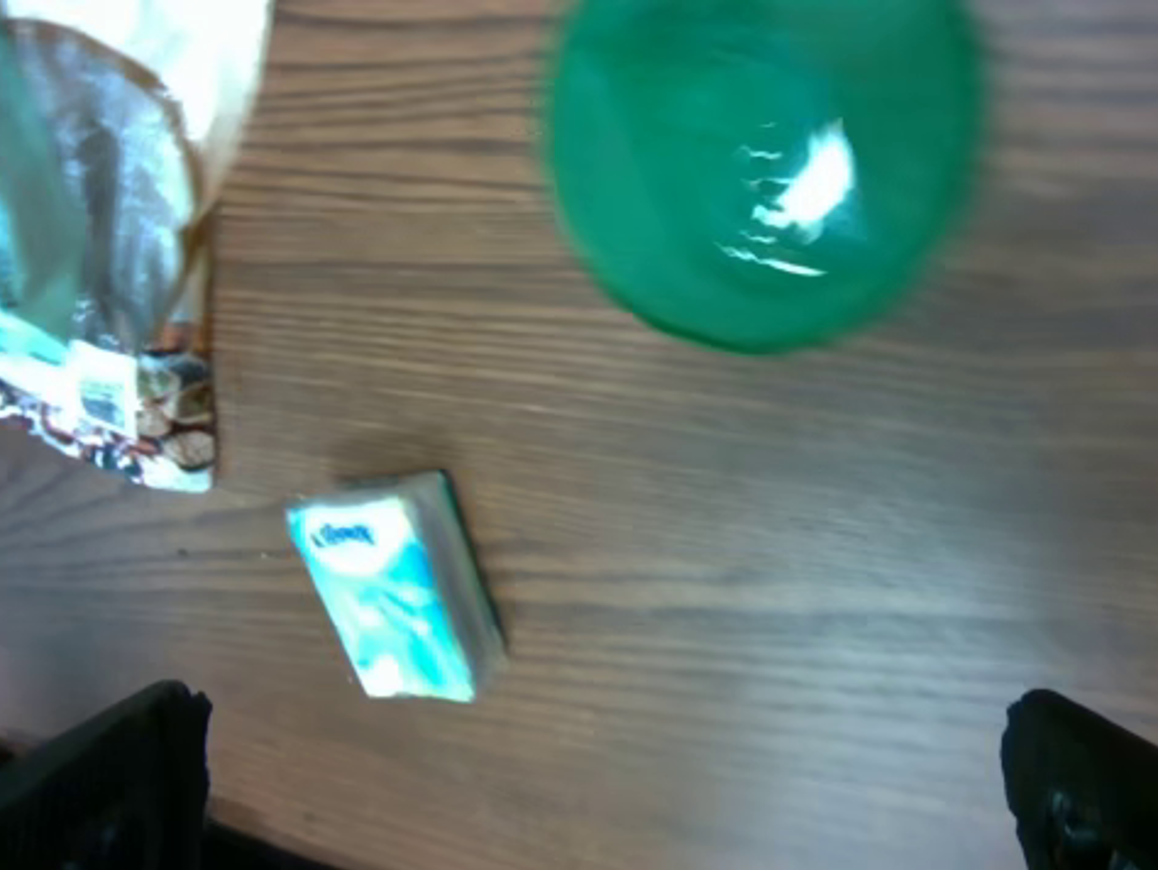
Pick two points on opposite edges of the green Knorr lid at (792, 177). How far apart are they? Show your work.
True size ≈ 6.0 cm
Opposite edges: (555, 177), (968, 177)
Size in the image = 968 − 555 = 413 px
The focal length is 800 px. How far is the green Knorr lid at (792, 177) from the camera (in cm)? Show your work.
Depth = focal length × true size ÷ size in the image = 800 × 6.0 ÷ 413 = 11.6 cm
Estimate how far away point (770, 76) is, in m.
0.108
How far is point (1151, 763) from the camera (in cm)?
7.2
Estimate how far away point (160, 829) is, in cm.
8.5
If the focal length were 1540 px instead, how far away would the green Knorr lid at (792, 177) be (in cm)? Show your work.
Depth = focal length × true size ÷ size in the image = 1540 × 6.0 ÷ 413 = 22.4 cm
